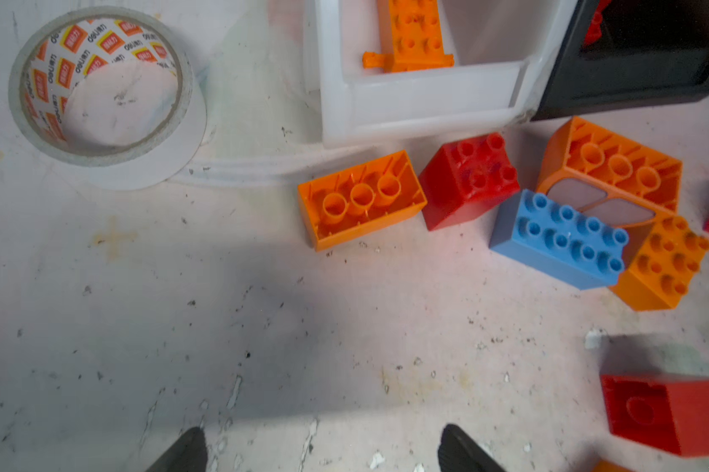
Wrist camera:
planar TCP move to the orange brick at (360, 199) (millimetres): 22 to the right / 49 up
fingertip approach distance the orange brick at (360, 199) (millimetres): 97
